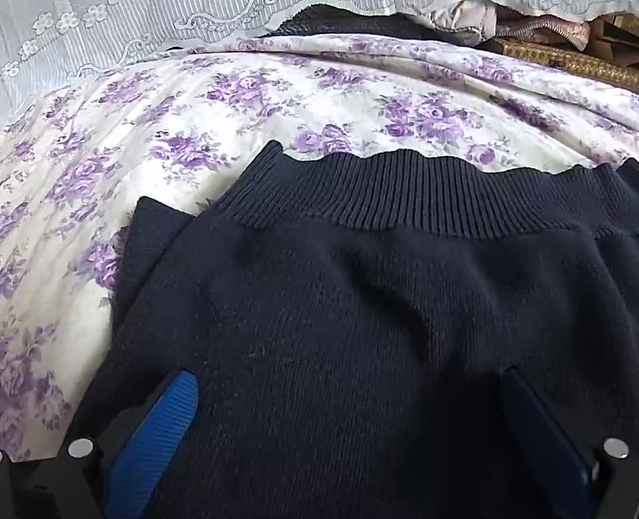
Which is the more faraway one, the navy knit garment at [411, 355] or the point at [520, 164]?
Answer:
The point at [520, 164]
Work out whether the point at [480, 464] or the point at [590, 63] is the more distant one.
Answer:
The point at [590, 63]
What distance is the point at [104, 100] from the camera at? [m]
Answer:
~0.313 m
